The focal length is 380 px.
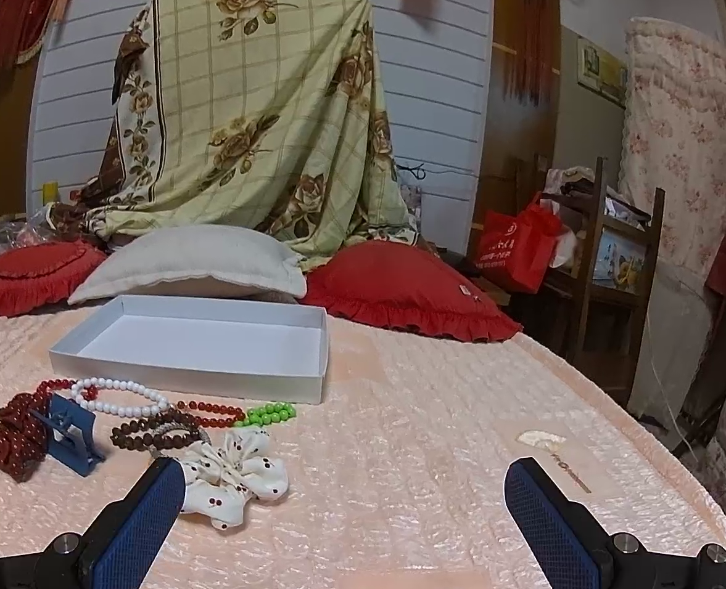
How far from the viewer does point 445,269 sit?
718 millimetres

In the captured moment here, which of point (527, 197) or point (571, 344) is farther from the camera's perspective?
point (527, 197)

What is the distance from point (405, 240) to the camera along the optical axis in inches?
49.72

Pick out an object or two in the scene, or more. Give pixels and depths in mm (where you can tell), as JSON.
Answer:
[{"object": "white dotted scrunchie", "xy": [231, 480], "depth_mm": 232}, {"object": "dark red dotted scrunchie", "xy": [12, 440]}, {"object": "white bead bracelet", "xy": [120, 395]}, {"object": "empty white tray", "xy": [188, 369]}]

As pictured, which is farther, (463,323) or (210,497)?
(463,323)

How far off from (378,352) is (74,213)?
109.3 centimetres

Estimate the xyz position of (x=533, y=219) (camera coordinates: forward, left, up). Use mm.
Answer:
(1195, -581, 271)

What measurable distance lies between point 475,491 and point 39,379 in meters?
0.488

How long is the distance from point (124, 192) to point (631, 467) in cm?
140.2

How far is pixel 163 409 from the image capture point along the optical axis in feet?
1.051

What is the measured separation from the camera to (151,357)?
1.376ft

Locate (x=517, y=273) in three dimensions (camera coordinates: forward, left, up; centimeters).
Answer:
(115.2, -49.3, 8.0)

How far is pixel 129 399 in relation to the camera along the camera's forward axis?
0.332 metres

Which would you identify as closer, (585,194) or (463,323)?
(463,323)

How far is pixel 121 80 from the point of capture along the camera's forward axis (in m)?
0.887

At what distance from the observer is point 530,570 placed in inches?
7.75

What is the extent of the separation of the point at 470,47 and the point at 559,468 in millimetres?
1512

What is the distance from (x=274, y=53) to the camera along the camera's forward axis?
3.327ft
